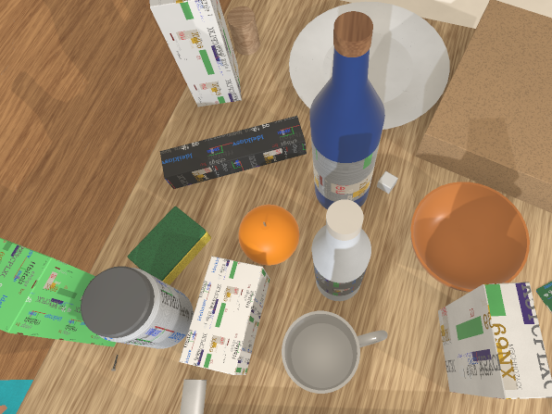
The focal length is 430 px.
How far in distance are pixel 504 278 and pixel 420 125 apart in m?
0.25

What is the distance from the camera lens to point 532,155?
516 millimetres

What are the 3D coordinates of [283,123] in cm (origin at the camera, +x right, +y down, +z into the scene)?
(1.2, -11.8, 60.2)

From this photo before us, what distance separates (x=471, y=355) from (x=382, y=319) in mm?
135

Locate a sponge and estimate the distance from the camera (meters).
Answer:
(169, 246), 0.559 meters

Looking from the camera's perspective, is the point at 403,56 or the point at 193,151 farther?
the point at 403,56

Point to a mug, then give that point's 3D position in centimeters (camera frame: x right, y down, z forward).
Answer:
(323, 351), at (5.9, 17.7, 51.6)

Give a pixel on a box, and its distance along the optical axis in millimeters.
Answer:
(495, 344), 345 millimeters

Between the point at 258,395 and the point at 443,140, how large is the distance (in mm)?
393

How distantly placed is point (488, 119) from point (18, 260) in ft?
1.82

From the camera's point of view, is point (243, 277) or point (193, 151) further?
point (193, 151)

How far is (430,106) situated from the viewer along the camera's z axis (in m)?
0.61

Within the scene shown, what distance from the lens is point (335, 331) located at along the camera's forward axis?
0.52m

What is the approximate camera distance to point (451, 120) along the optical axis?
1.793ft

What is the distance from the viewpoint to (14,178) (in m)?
0.76

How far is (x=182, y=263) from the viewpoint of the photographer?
56.6cm

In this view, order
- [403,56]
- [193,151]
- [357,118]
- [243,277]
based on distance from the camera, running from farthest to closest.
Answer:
[403,56]
[193,151]
[243,277]
[357,118]

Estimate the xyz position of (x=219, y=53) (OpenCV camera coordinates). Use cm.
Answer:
(-7.4, -20.5, 57.4)

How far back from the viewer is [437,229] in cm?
55.5

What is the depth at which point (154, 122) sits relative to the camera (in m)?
1.12
